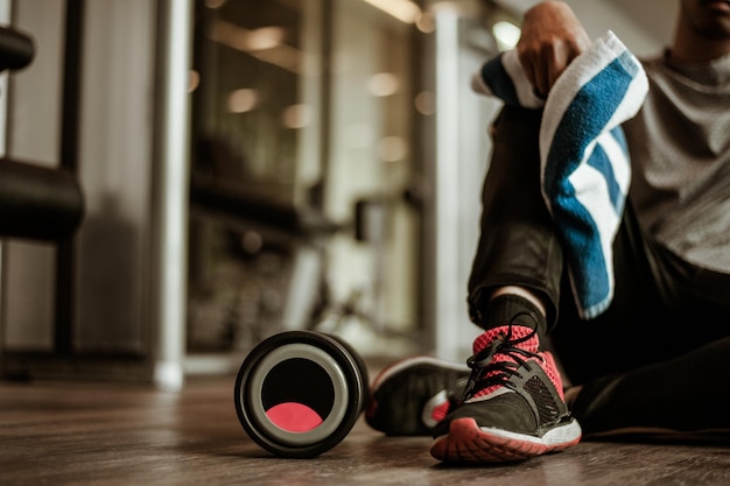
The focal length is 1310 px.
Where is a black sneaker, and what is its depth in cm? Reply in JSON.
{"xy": [507, 403], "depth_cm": 148.9}
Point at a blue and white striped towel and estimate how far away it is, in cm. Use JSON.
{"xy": [582, 153], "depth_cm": 165.3}
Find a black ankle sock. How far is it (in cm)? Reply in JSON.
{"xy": [512, 312], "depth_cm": 163.5}
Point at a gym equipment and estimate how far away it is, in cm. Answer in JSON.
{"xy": [300, 393], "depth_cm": 152.9}
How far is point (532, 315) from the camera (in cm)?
163.8
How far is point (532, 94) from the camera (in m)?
1.744
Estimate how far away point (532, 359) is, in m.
1.575
